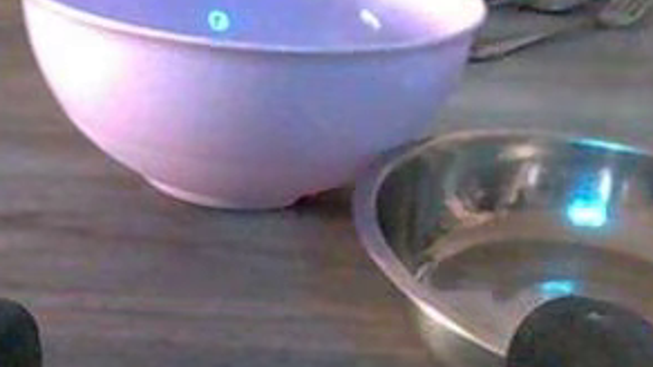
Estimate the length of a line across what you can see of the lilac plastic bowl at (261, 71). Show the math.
Real size ~ 11.6 cm
Edge pixels: (38, 58), (458, 83)
Size in pixels = sqrt((458 - 38)**2 + (83 - 58)**2) = 421 px
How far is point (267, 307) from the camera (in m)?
0.231
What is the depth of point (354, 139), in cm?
24.4
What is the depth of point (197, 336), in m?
0.219
